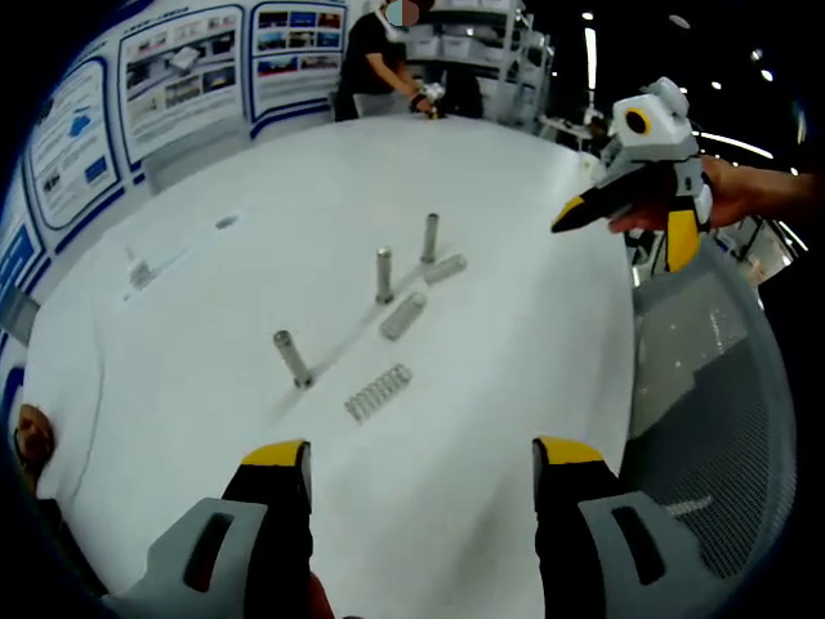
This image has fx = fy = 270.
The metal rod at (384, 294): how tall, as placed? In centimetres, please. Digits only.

5.5

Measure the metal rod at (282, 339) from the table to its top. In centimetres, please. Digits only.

5.7

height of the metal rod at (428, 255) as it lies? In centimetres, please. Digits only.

5.6

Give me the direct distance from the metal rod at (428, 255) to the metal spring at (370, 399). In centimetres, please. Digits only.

17.1

